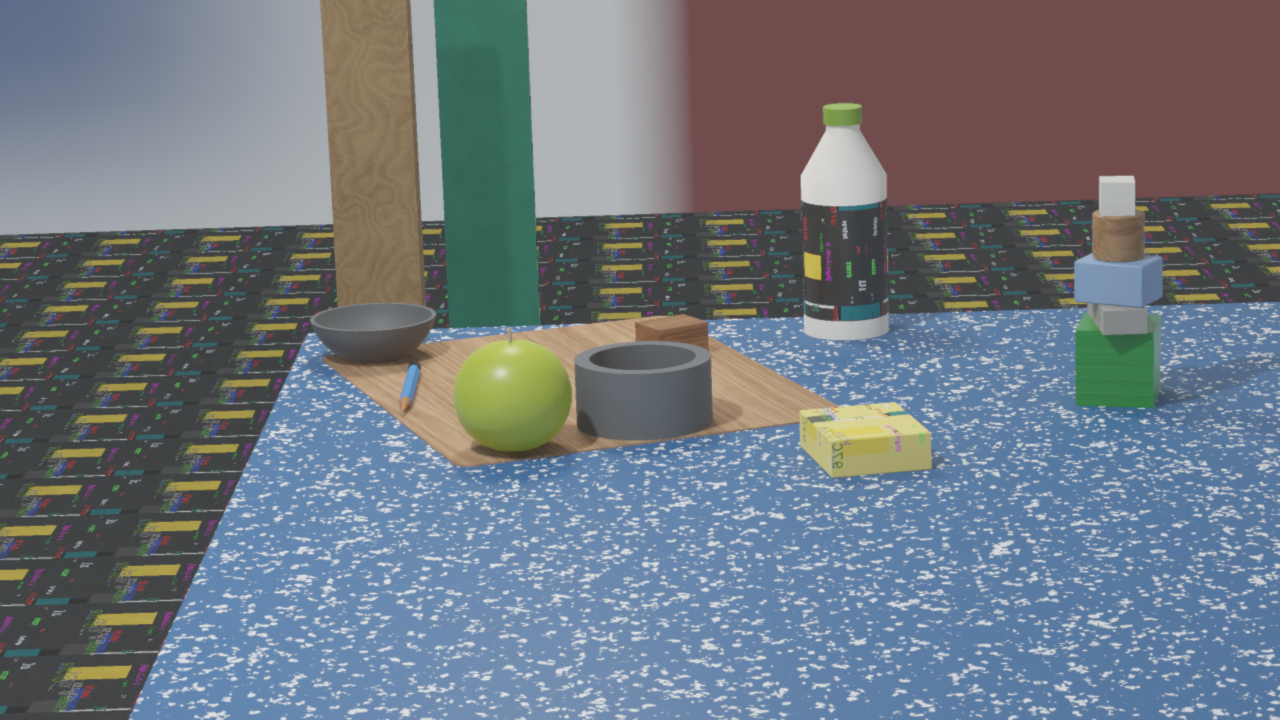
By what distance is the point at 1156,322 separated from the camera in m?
2.26

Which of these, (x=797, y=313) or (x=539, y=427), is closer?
(x=539, y=427)

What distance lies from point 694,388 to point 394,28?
1994 mm

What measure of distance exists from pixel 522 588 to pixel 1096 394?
1.804 ft

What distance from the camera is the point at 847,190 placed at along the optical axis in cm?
244.5

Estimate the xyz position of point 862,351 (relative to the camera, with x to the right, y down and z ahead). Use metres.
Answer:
(0.172, -0.007, 2.436)

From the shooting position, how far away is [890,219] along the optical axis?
266.78 inches

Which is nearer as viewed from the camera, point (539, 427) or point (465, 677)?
point (465, 677)

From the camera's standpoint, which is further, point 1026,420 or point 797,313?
point 797,313

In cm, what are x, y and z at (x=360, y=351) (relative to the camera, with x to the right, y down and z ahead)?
(-21.5, -0.7, 242.4)

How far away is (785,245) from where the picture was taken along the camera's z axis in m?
6.55

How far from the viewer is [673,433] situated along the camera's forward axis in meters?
2.20

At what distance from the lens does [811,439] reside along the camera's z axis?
214.0 cm

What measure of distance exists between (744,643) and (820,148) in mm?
767

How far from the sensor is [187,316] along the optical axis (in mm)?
6085

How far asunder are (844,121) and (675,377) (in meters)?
0.35

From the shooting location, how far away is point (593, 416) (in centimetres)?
220.9
